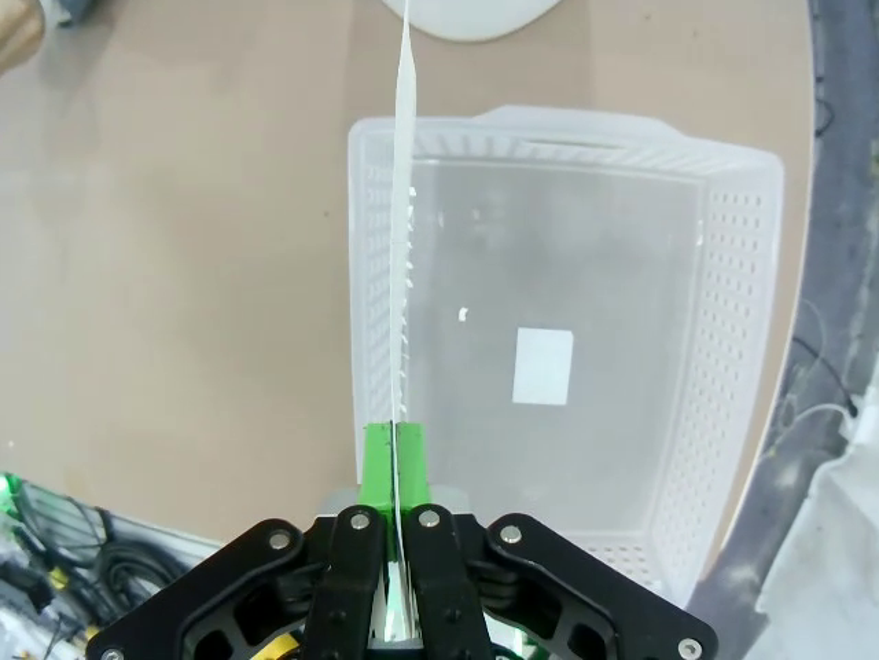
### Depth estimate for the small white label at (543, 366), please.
Around 12.2 inches

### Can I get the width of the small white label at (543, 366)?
Around 1.4 inches

